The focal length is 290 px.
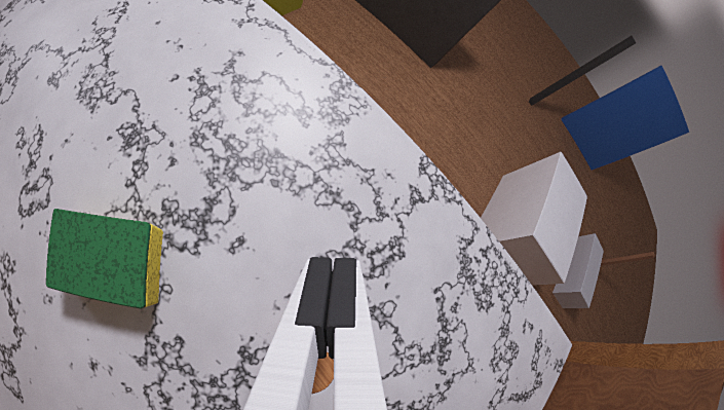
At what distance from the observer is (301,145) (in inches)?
10.48

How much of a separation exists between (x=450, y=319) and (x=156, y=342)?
286 millimetres

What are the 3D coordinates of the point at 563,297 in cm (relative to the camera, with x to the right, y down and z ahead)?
(136.5, 62.7, 156.9)

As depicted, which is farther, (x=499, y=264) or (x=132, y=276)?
(x=499, y=264)

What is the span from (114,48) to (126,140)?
128 millimetres

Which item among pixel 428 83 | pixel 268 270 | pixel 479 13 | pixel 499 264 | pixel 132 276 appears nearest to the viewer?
pixel 132 276

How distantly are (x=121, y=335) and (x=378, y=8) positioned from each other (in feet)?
6.166

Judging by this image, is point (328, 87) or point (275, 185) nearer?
point (275, 185)

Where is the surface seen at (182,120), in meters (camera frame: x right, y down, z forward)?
(-0.167, -0.078, 0.226)

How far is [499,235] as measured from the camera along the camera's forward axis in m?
1.194

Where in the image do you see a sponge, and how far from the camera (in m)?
(104, 258), 0.147 m

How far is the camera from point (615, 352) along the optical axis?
71.6cm

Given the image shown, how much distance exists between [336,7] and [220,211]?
171.0 centimetres

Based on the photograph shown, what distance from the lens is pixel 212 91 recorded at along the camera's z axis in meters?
0.243

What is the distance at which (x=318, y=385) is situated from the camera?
15.5 centimetres

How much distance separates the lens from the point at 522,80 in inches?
80.59

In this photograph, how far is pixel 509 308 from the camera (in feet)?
1.058

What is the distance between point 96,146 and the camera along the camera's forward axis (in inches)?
7.35
